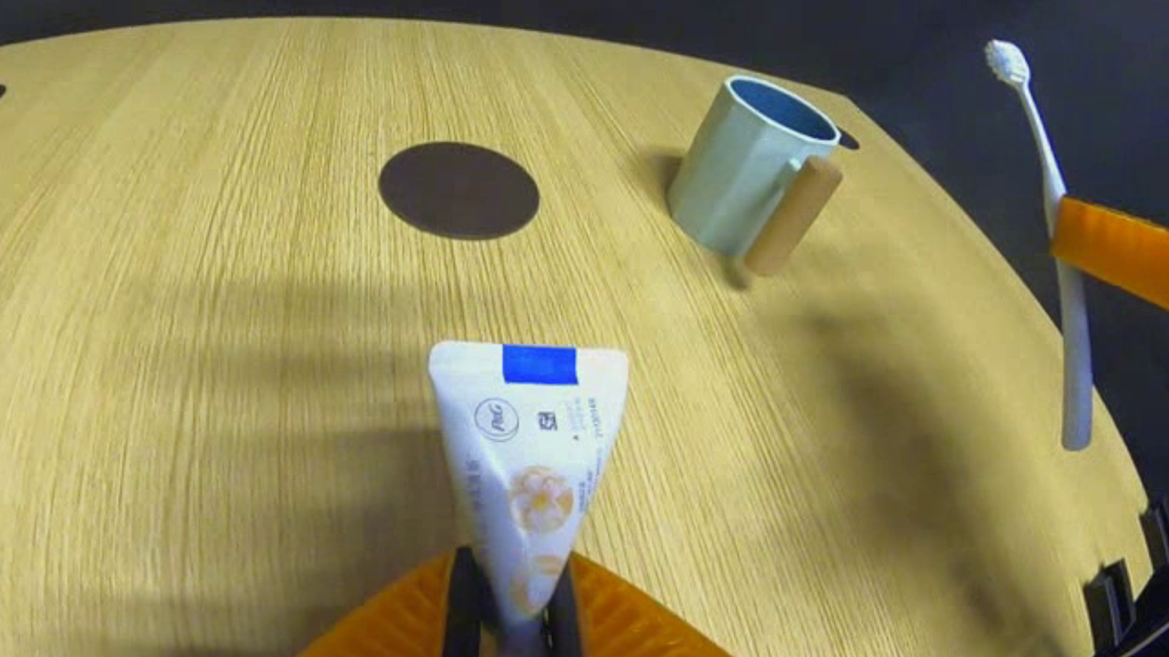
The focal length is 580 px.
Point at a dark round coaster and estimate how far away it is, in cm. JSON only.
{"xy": [457, 190], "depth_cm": 38.0}
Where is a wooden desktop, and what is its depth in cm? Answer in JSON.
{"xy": [110, 373], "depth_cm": 24.0}
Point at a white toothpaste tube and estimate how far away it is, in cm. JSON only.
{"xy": [527, 466], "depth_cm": 10.5}
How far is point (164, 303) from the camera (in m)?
0.274
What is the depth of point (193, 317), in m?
0.272
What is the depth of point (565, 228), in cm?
37.7
